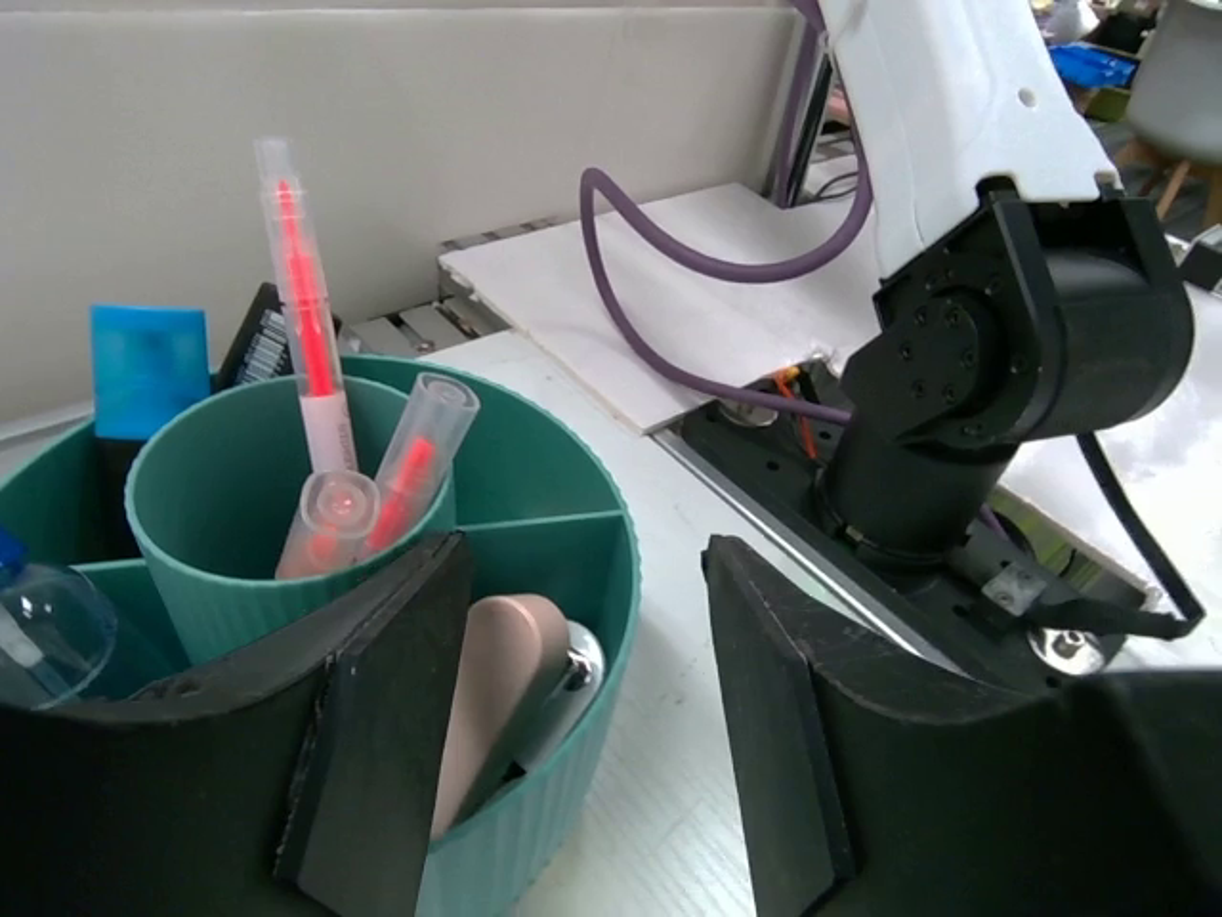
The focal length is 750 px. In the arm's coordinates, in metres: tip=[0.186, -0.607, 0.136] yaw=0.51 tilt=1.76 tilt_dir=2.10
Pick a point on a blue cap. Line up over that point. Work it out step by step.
Blue cap: at (149, 352)
Going straight down, the gripper lands at: (578, 623)
Offset right in the image ~ -0.107 m
Offset up in the image ~ 0.049 m
Image right, in the arm's axes = (cos(yaw), sin(yaw)) = (cos(0.51), sin(0.51)) = (0.873, 0.488)
Image up, in the arm's axes = (-sin(yaw), cos(yaw)) = (-0.488, 0.873)
Move = offset right * image right + offset up * image up = -0.107 * (0.873, 0.488) + 0.049 * (-0.488, 0.873) = (-0.117, -0.009) m
Target = tip + move = (0.186, -0.607) + (-0.117, -0.009) = (0.069, -0.616) m
Distance to move = sqrt((-0.117)**2 + (-0.009)**2) = 0.117 m
Already lined up (within 0.02 m)? 0.117 >= 0.02, so no
